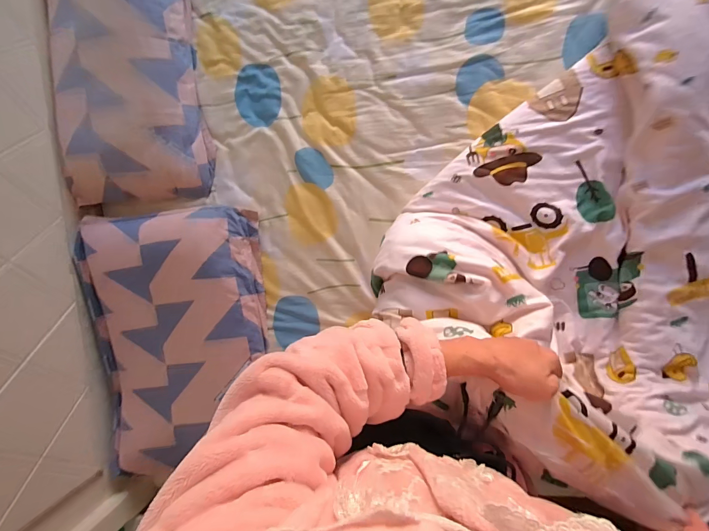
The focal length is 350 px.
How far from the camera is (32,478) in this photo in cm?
71.2

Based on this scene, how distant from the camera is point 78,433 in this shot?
815mm

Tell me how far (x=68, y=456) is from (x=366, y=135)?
3.275 feet

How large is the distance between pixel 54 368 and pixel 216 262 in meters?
0.416

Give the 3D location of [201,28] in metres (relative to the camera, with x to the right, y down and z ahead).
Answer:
(-0.377, -0.582, 0.862)

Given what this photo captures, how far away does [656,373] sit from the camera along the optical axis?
2.102 ft

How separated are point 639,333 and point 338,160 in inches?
27.64

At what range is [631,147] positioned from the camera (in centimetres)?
63.2

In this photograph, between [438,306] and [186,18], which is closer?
[438,306]

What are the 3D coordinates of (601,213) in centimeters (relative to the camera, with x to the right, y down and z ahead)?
(46.3, -9.8, 65.9)

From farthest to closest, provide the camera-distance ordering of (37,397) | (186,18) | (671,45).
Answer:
(186,18)
(37,397)
(671,45)

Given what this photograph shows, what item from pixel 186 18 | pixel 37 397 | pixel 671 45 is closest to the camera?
pixel 671 45

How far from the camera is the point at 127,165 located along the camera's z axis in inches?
32.23

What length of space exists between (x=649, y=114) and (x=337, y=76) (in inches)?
24.32

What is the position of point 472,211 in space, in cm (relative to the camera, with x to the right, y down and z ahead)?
(24.7, -11.4, 73.2)

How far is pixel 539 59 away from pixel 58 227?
115.6 centimetres

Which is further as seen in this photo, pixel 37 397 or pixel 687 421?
pixel 37 397

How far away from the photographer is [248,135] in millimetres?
867

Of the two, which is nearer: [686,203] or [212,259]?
[686,203]

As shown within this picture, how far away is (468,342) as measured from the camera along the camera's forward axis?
394 mm

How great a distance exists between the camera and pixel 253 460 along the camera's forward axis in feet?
0.778

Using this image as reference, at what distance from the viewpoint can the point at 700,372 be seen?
2.167 ft

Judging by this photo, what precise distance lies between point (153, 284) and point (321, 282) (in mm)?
395
